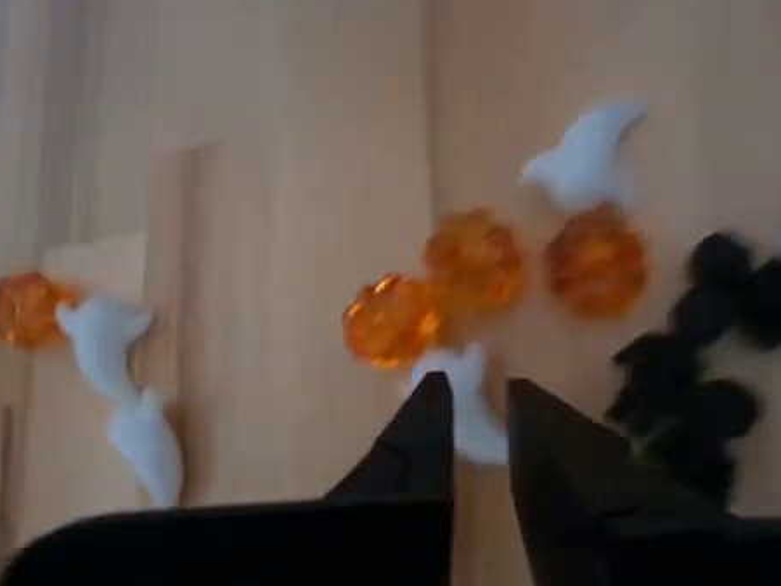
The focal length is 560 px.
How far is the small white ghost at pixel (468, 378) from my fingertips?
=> 21 mm
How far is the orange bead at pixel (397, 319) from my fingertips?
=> 36 mm
